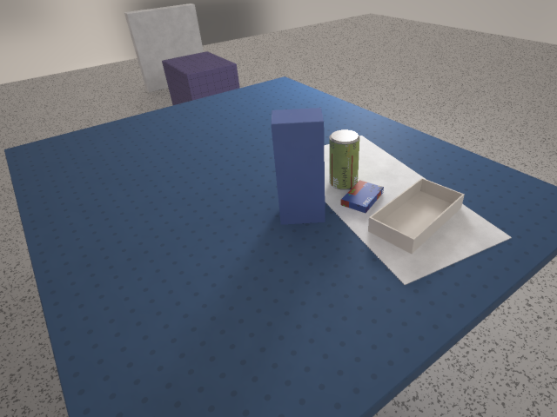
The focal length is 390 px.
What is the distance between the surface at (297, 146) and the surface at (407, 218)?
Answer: 0.276 metres
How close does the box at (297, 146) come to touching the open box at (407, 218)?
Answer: 0.090 metres
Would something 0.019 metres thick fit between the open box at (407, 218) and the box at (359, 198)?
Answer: Yes
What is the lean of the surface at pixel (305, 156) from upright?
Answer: 0°
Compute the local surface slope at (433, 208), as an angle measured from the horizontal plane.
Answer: 0°
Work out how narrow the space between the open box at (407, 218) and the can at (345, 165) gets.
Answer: 0.118 metres
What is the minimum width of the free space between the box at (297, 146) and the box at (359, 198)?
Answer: 0.038 metres
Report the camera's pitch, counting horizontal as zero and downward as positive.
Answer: 36°
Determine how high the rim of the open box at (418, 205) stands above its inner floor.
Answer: 0.032 metres
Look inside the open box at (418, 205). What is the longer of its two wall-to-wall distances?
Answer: 0.186 metres
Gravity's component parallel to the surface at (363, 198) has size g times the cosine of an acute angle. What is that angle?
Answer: 90°
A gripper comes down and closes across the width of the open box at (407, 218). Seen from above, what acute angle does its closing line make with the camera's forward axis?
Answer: 42°
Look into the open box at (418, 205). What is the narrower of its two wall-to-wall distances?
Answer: 0.093 metres
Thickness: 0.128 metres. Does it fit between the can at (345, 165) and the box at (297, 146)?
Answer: No
